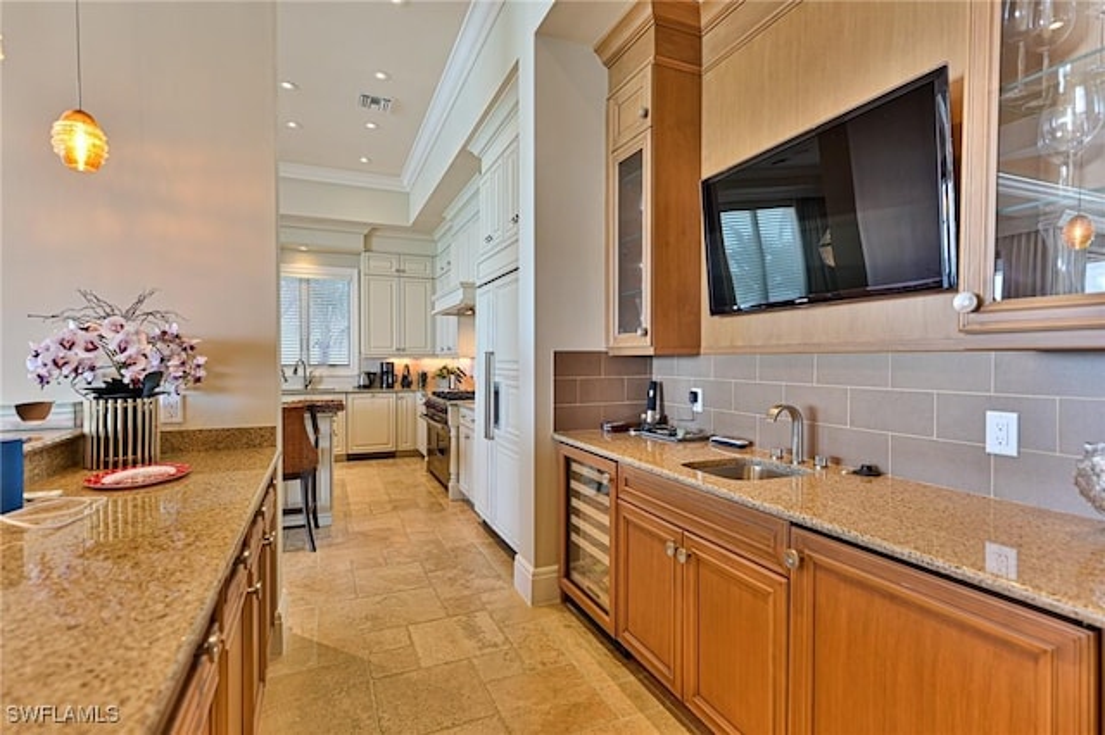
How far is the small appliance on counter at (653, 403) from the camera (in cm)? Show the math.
Edges: (654, 379), (654, 427)
True size ≈ 26.0 cm
Size in the image = 427 - 379 = 48 px
Focal length ≈ 550 px
Distance = focal length × true size / size in the image = 550 × 26.0 / 48 = 297.9 cm
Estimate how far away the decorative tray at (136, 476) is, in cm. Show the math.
Edges: (83, 485), (190, 470)
True size ≈ 32.2 cm
Size in the image = √((190 - 83)² + (485 - 470)²) = 108 px
Distance = focal length × true size / size in the image = 550 × 32.2 / 108 = 164.0 cm
